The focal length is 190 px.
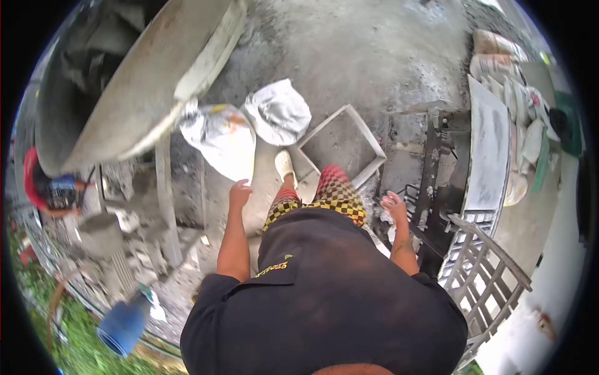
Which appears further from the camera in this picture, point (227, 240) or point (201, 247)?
point (201, 247)

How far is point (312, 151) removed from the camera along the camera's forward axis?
1282 millimetres

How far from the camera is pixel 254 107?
0.87m

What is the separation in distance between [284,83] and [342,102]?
420mm

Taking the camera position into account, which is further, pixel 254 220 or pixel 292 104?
pixel 254 220

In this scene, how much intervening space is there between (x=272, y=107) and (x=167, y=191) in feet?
2.31

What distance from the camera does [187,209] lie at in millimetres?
1354

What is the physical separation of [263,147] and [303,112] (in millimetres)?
336

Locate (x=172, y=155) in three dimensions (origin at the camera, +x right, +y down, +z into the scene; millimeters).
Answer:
(-965, -327, 1217)

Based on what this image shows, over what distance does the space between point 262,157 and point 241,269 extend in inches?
36.47

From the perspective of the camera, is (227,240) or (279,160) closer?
(227,240)

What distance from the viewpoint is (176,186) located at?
1.28 meters

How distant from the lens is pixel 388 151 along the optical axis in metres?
1.32

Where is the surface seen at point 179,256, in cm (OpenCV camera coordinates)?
(-70.8, 34.9, 95.0)

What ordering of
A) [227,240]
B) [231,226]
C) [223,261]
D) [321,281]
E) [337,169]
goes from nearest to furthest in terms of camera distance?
[321,281] < [223,261] < [227,240] < [231,226] < [337,169]

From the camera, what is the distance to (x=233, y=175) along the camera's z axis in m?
1.17

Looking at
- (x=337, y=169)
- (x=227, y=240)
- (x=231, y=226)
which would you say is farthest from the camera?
(x=337, y=169)

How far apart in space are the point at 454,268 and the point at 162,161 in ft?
4.48

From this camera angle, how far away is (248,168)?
1212mm

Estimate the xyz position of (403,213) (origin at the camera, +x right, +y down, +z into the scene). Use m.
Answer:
(0.346, 0.048, 0.566)

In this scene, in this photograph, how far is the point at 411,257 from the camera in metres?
0.42

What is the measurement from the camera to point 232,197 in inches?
23.58

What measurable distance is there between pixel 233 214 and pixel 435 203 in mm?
994
